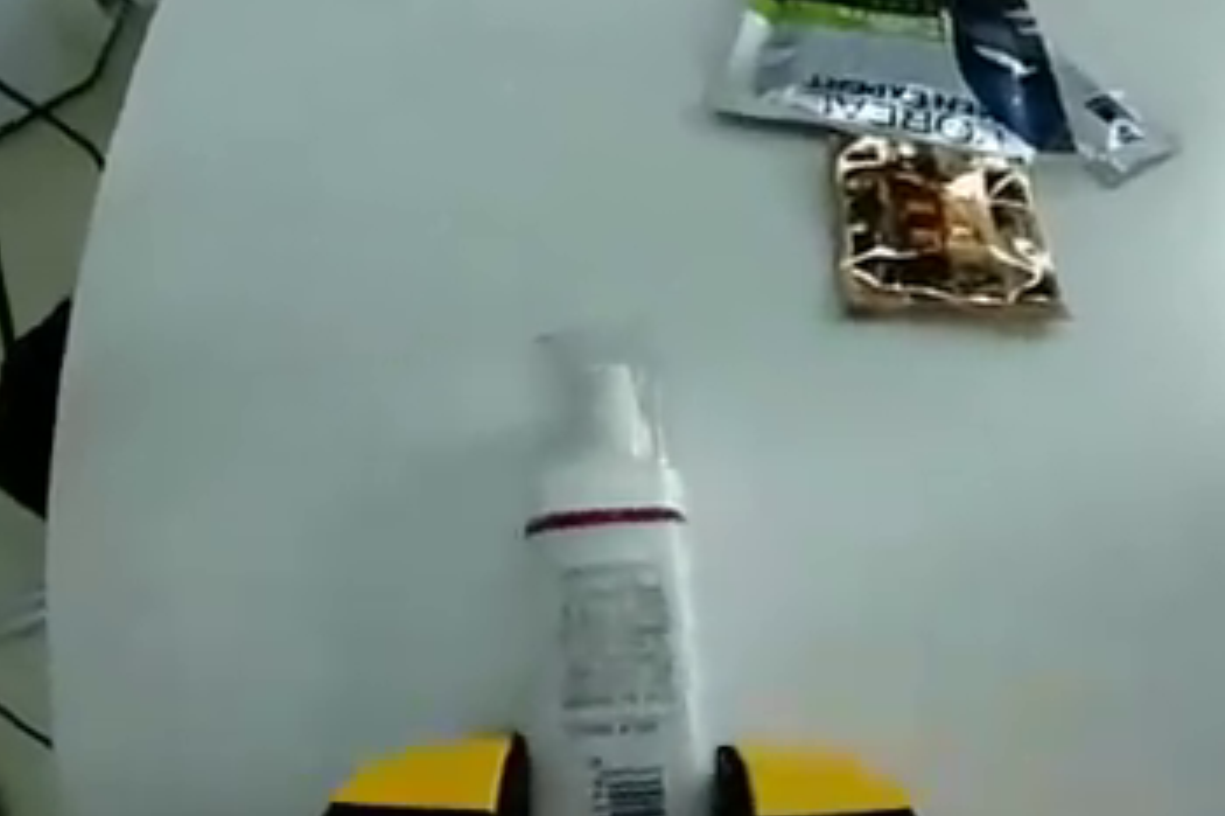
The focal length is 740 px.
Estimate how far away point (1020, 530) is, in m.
0.138
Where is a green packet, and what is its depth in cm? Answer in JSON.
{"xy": [883, 40], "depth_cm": 22.2}
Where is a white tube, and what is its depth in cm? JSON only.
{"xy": [614, 726], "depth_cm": 10.3}
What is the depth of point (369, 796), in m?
0.089
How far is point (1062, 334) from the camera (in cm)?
16.0
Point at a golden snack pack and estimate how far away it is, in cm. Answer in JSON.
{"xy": [943, 229], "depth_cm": 17.7}
